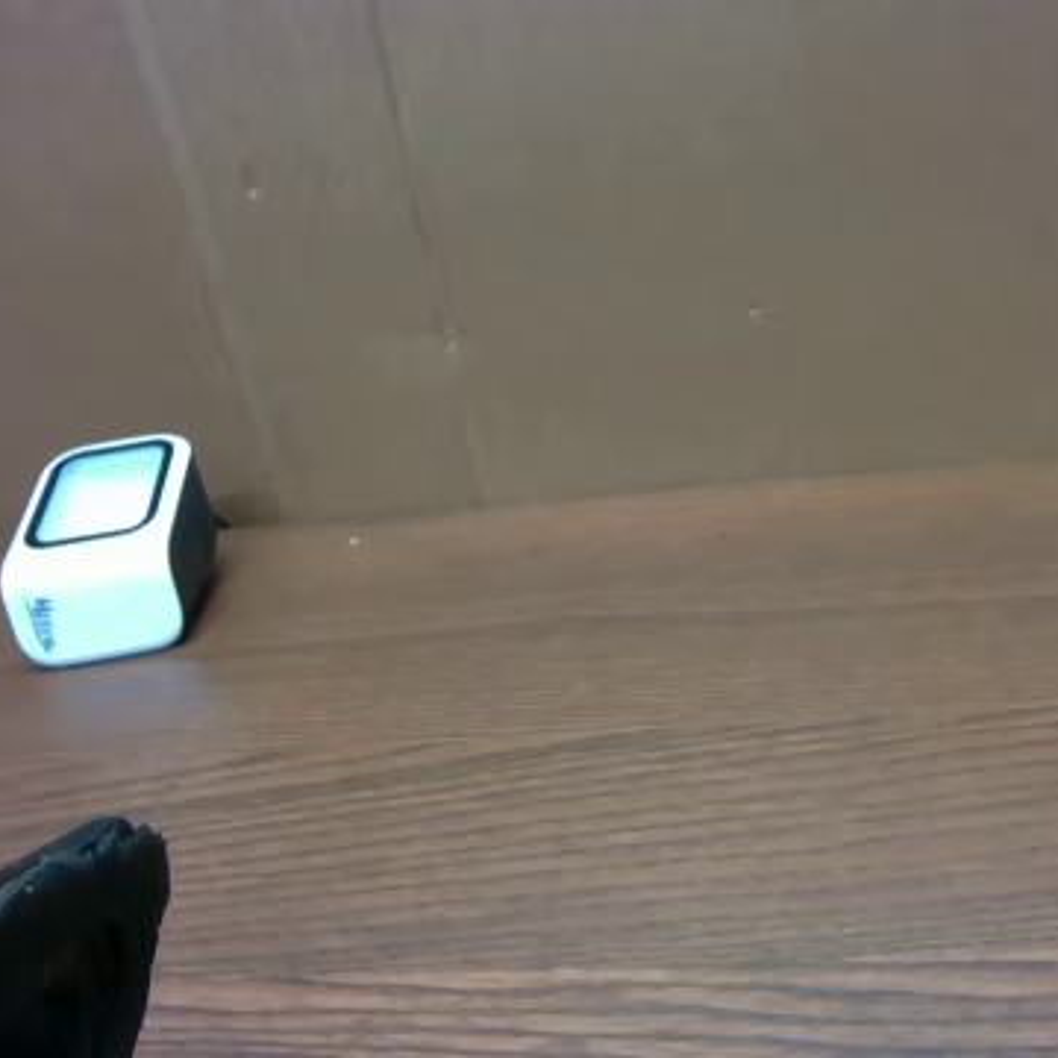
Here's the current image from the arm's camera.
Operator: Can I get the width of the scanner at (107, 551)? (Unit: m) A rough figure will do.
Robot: roughly 0.12 meters
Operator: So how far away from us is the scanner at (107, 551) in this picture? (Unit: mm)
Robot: roughly 515 millimeters
